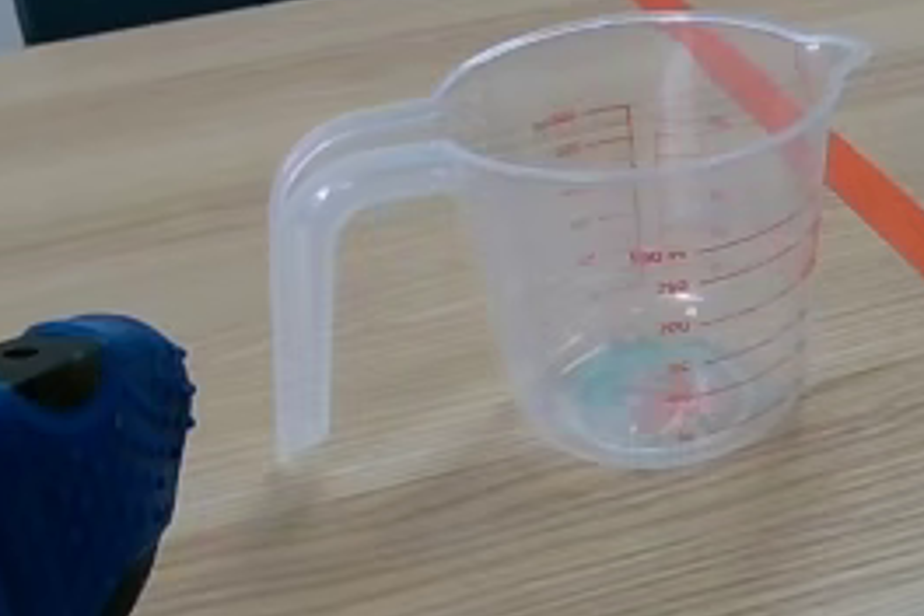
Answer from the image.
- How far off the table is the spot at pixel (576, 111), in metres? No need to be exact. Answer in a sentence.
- It's 0.07 m up.
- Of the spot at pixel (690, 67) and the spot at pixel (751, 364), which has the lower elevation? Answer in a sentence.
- It's the spot at pixel (751, 364).
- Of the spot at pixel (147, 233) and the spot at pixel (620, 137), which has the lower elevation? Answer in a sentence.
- The spot at pixel (147, 233) is lower.
